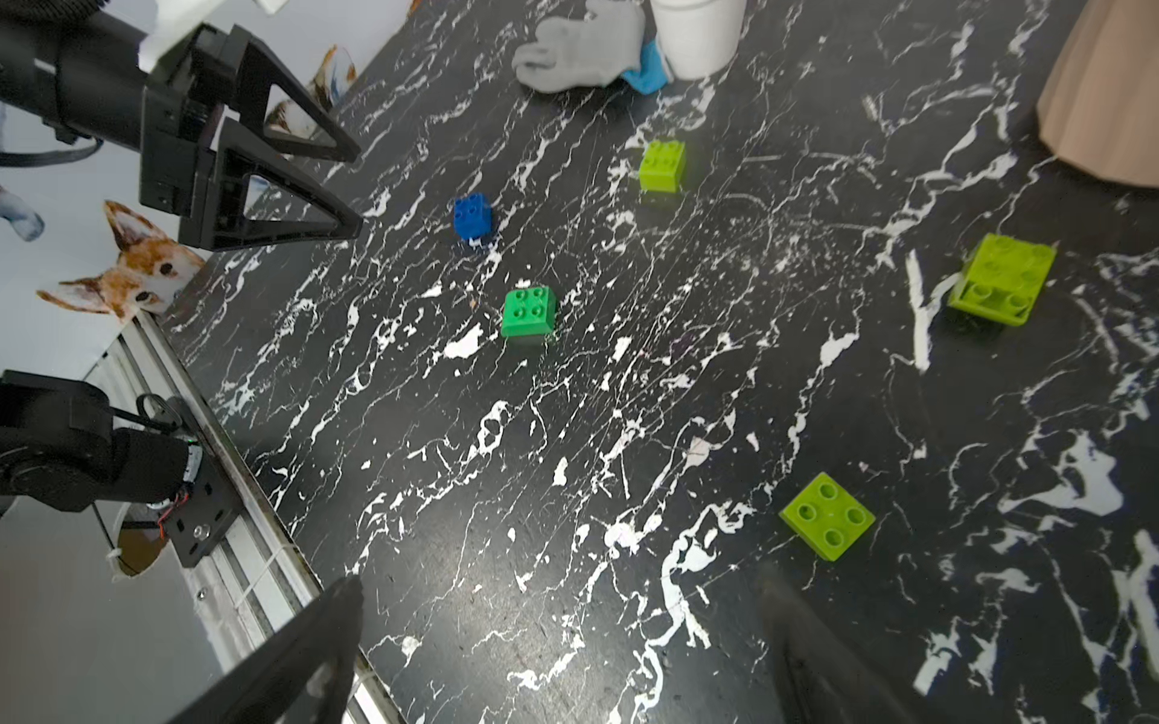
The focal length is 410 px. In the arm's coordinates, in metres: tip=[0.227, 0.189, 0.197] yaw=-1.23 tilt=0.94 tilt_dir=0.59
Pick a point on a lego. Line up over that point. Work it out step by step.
Lego: pixel (529, 312)
Where the gripper would land: (660, 579)
Error right in the image: about -0.088 m
Error up in the image: about 0.187 m
Image right, in the arm's axes = (cos(yaw), sin(yaw)) = (cos(-1.23), sin(-1.23)) = (0.334, -0.942)
Image up, in the arm's axes = (-sin(yaw), cos(yaw)) = (0.942, 0.334)
Move = error right * image right + error up * image up = -0.088 * (0.334, -0.942) + 0.187 * (0.942, 0.334) = (0.147, 0.145) m
New position = tip + move = (0.227, 0.189) + (0.147, 0.145) = (0.374, 0.334) m
Distance to move = sqrt(0.147^2 + 0.145^2) = 0.206 m
Lined up before the move (within 0.02 m)? 0.206 >= 0.02, so no
